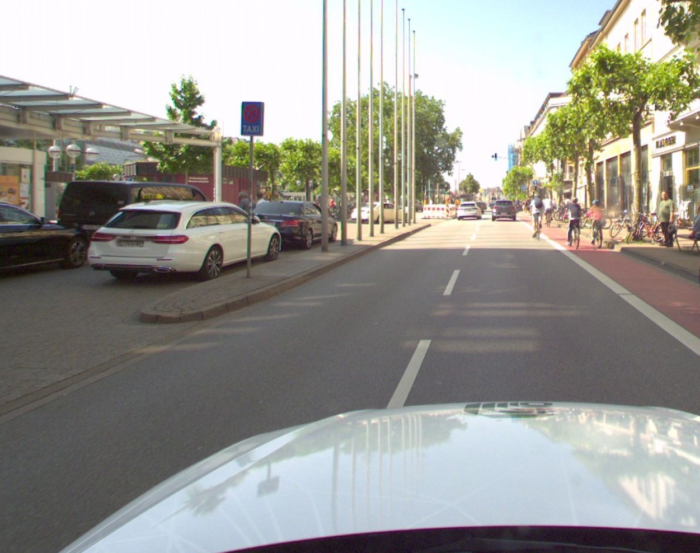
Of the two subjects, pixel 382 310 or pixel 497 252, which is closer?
pixel 382 310

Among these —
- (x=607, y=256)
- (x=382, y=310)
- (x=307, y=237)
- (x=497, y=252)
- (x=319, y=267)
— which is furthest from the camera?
(x=307, y=237)

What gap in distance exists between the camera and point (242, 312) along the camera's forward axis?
879cm

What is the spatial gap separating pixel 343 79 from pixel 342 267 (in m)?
6.83

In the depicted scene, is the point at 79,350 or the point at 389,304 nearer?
the point at 79,350

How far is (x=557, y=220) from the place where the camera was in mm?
34092

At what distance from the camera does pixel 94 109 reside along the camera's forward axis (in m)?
18.6

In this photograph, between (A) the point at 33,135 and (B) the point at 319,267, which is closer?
(B) the point at 319,267

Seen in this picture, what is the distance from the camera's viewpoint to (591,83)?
15.9 metres

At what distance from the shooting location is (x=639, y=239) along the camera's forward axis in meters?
16.7

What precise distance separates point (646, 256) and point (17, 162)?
18.7 metres

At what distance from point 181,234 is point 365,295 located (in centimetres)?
357

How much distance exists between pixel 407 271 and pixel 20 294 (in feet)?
21.2

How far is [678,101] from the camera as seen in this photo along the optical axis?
14899 mm

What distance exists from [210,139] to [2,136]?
664 cm

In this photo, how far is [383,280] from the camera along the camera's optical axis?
11024 millimetres

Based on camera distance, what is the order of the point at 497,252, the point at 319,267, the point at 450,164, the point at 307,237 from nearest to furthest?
the point at 319,267 → the point at 497,252 → the point at 307,237 → the point at 450,164

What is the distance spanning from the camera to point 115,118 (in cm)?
2108

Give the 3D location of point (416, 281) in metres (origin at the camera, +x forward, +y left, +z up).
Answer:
(10.56, -1.33, -0.11)

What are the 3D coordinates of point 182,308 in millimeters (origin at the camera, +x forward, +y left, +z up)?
(8534, 2137, -374)

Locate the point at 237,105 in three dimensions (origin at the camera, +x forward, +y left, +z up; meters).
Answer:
(10.34, 1.91, 3.05)

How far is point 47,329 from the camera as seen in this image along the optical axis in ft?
26.3

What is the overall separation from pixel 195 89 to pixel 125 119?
24.4 feet
